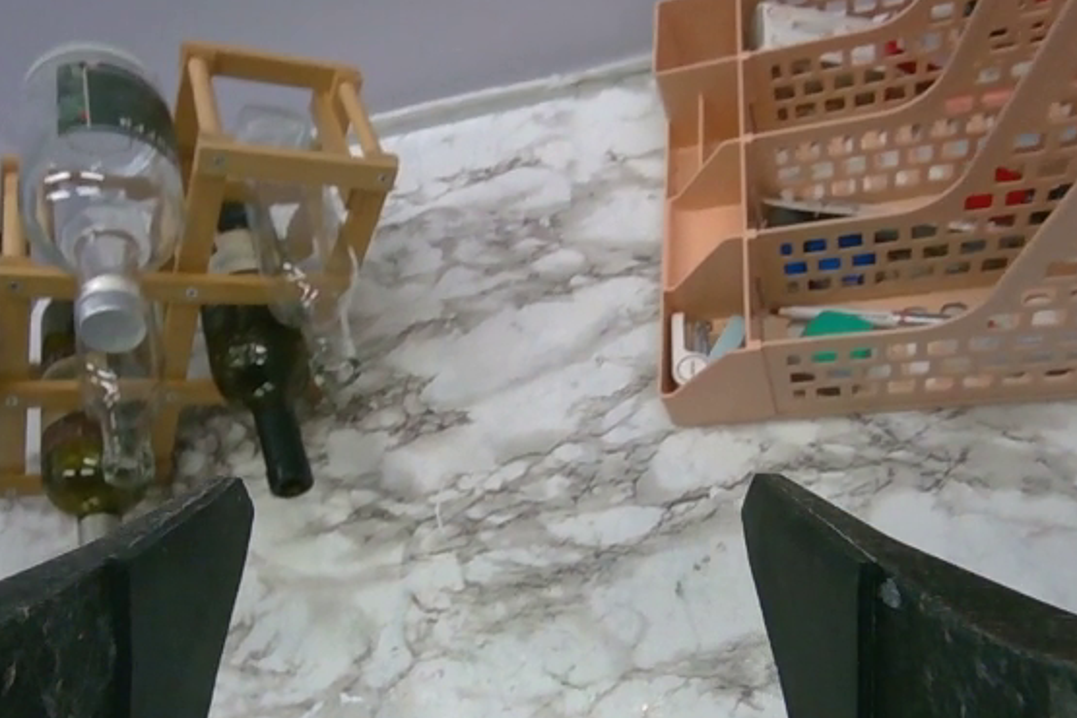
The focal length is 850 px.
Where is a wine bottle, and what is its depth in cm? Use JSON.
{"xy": [97, 160], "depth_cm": 48.4}
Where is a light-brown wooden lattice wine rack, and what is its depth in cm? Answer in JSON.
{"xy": [344, 163], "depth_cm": 53.5}
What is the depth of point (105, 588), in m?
0.099
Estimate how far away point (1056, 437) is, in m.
0.478
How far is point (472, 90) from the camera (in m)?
0.819
